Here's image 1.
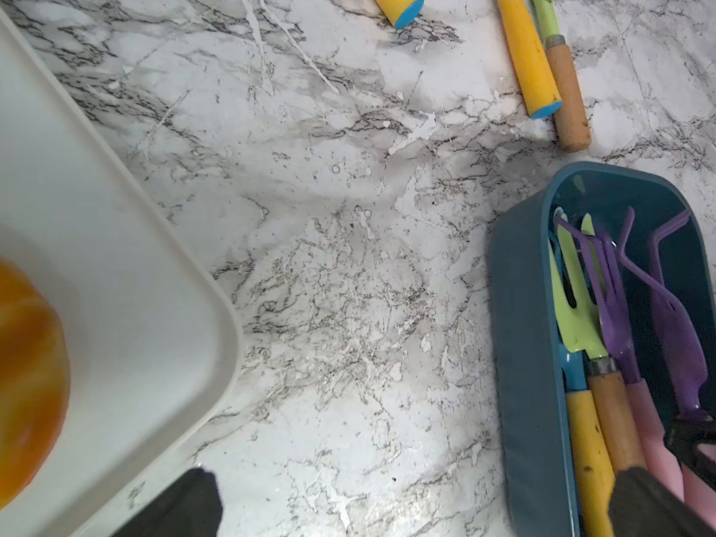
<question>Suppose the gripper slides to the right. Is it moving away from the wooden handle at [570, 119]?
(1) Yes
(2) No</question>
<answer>(2) No</answer>
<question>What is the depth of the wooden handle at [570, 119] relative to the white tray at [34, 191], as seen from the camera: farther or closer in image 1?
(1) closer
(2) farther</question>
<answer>(2) farther</answer>
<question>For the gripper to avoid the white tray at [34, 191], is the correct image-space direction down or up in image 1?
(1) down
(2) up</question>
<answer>(1) down</answer>
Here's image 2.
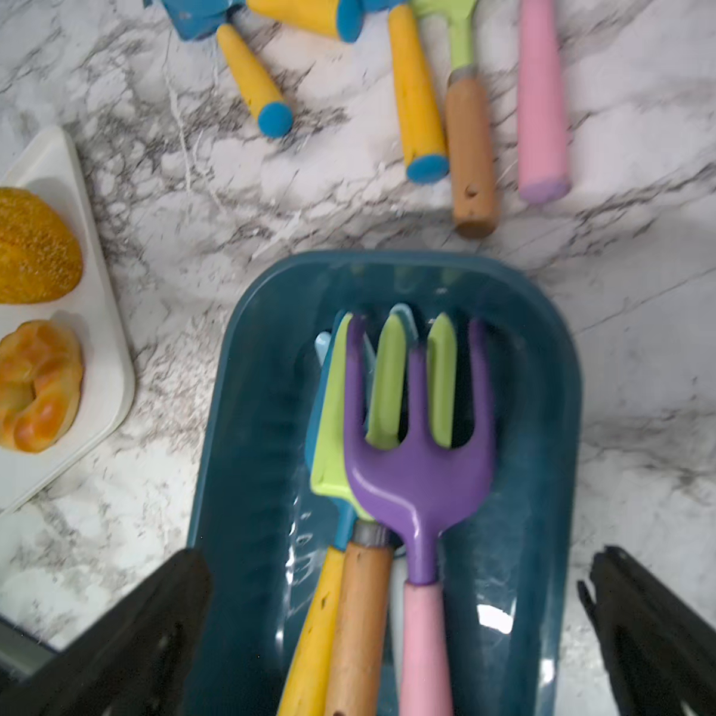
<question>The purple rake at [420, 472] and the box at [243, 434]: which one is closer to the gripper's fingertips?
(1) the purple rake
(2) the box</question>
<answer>(1) the purple rake</answer>
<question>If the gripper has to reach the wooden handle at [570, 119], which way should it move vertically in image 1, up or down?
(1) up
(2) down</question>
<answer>(1) up</answer>
